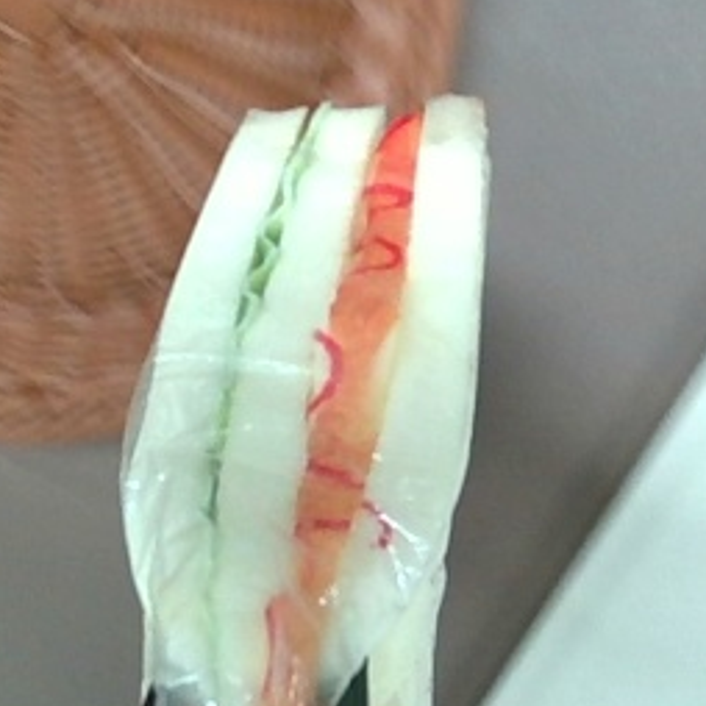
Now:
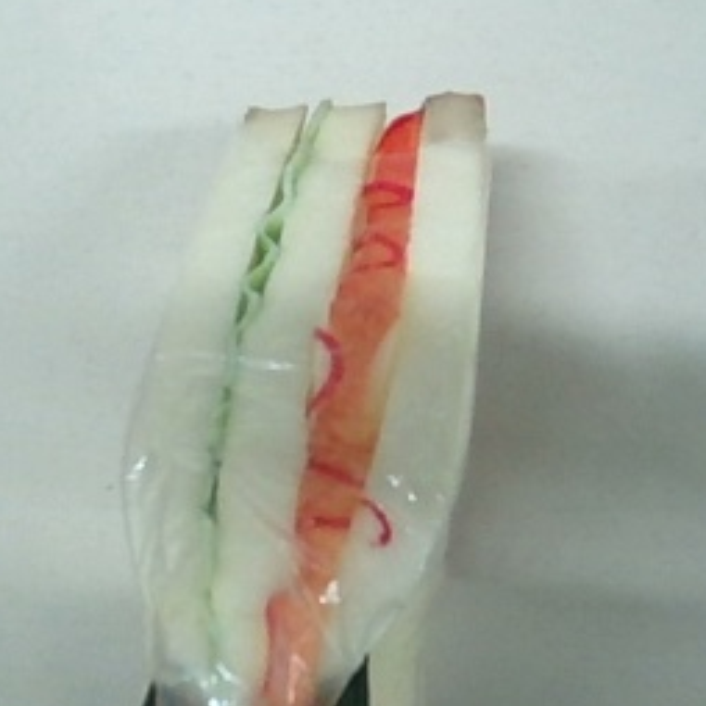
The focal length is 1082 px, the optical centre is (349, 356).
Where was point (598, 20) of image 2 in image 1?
out of view
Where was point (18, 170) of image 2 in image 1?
out of view
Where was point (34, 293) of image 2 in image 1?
out of view
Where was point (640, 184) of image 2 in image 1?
out of view
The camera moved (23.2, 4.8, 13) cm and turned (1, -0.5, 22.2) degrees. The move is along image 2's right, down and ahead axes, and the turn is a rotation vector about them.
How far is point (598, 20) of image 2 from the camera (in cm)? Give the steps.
In image 1: out of view, so can't triangulate
Estimated depth ≈ 22.9 cm
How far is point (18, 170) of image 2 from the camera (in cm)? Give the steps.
In image 1: out of view, so can't triangulate
Estimated depth ≈ 24.5 cm
